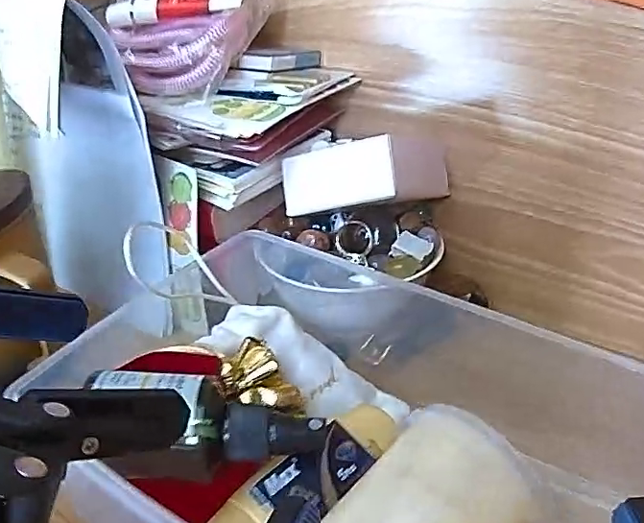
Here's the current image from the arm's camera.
**Question:** Estimate the camera's range to point (530, 312).
**Answer:** 36.1 centimeters

**Question:** Depth of point (198, 372) from the viewer?
**Answer:** 23.3 centimeters

**Question:** Tell me the distance between point (115, 27) and point (198, 372).
**Answer:** 24.5 centimeters

**Question:** Between point (383, 156) and point (301, 151), which is further from where the shot was taken?
**Answer:** point (301, 151)

**Question:** Any idea how far point (383, 156) is from point (301, 151)?
**Answer:** 6.9 centimeters

